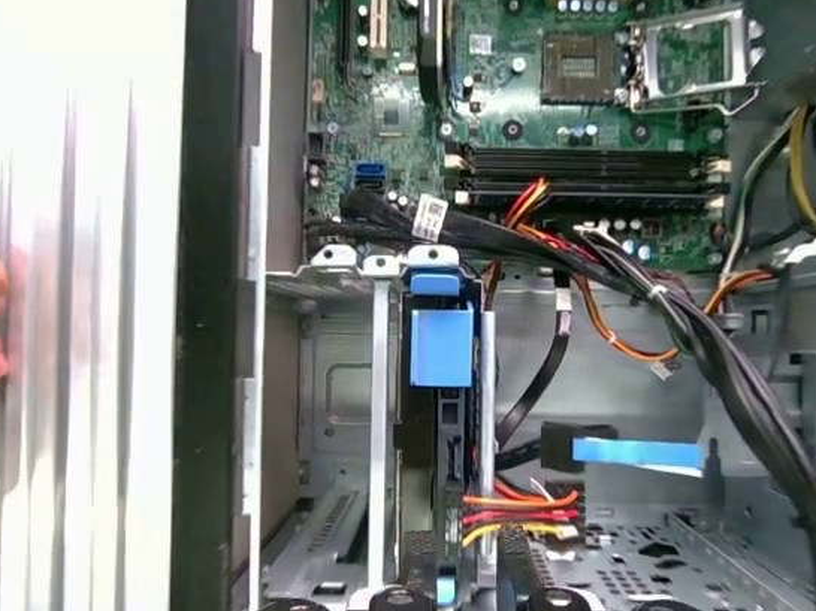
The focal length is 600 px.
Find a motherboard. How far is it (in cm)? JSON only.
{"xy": [471, 76], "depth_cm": 34.6}
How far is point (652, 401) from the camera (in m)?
0.358
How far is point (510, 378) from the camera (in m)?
0.358
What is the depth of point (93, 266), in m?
0.363
